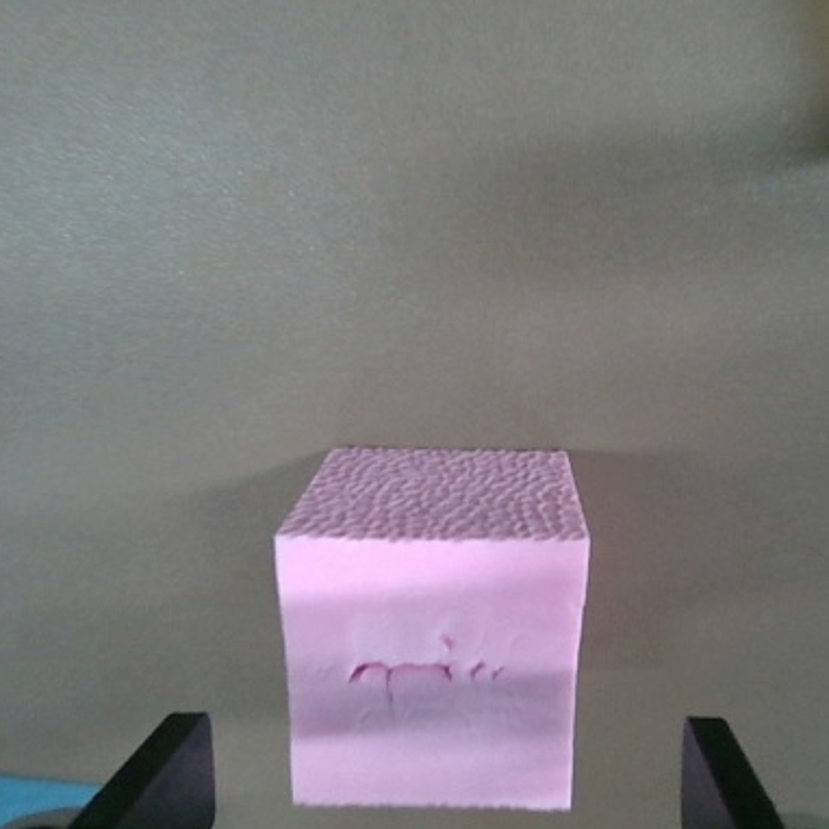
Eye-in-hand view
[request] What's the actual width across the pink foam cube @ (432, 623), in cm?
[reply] 5.9cm
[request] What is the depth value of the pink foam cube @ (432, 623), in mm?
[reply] 168mm
